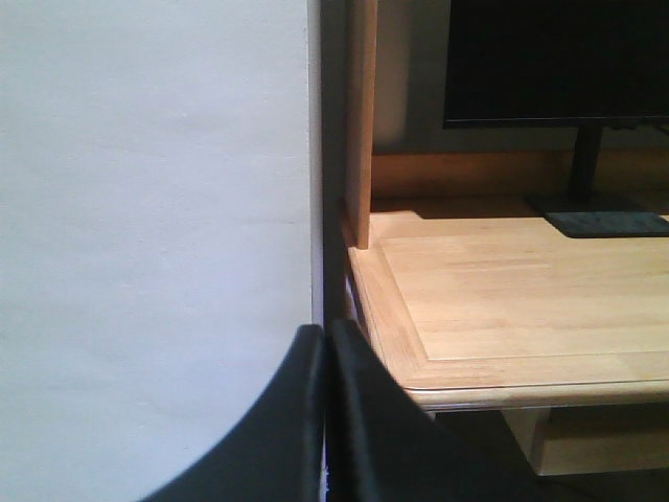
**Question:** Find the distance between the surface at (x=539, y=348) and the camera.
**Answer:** 51.2 cm.

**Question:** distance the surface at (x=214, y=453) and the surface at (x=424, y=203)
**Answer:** 88.3 cm.

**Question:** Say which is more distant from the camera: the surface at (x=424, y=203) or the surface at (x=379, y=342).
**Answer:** The surface at (x=424, y=203).

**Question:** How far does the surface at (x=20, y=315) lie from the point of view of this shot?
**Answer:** 76.1 cm.

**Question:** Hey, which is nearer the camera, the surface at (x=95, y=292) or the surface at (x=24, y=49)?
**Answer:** The surface at (x=24, y=49).

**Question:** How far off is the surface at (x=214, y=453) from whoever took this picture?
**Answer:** 7.0 cm.

